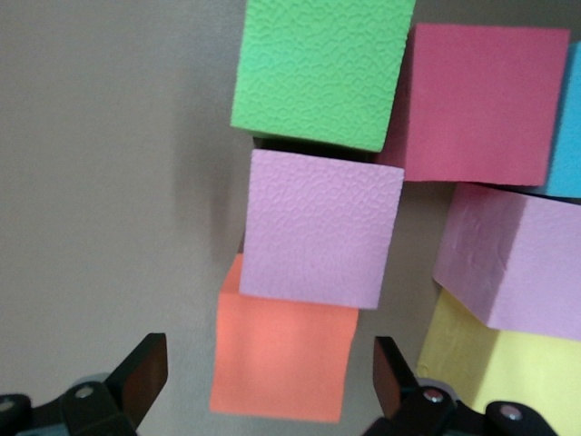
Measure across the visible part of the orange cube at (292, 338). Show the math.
Physical size ≈ 5.8 cm
Edges: (216, 331), (350, 345)
Size in the image = √((350 − 216)² + (345 − 331)²) = 135 px
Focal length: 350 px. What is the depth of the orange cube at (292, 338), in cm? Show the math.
Depth = focal length × physical size ÷ size in the image = 350 × 5.8 ÷ 135 = 15.0 cm
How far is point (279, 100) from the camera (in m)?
0.132
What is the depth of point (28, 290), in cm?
20.7
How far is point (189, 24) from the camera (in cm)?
18.0
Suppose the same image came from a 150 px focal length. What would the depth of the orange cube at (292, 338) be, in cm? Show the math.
Depth = focal length × physical size ÷ size in the image = 150 × 5.8 ÷ 135 = 6.4 cm
